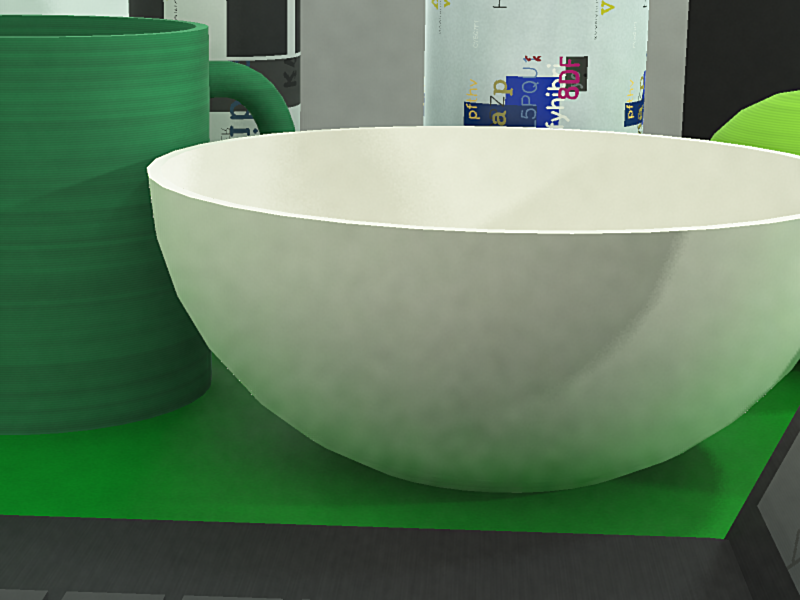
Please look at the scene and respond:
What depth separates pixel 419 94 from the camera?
3351 millimetres

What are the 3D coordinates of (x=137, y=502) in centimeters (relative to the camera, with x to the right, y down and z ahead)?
(-5.5, 4.2, 34.3)

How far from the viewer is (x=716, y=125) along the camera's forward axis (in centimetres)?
93.5

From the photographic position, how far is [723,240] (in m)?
0.304

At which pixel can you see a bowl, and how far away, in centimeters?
[490,308], 29.9 centimeters

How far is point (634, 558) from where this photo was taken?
0.935ft

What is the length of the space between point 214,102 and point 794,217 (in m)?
0.225

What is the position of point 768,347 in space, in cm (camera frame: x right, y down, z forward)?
(7.3, 0.9, 32.5)

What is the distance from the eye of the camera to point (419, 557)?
11.18 inches

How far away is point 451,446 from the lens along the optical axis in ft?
1.068

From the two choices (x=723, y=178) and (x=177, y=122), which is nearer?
(x=177, y=122)

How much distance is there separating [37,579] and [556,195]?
0.215 metres

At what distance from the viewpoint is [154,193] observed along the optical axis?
0.349m

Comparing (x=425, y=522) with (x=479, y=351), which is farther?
(x=425, y=522)

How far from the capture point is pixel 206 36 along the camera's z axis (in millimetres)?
409

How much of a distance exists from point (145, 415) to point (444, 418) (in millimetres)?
108

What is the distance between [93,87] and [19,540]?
0.125 metres

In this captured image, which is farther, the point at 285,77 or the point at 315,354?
the point at 285,77
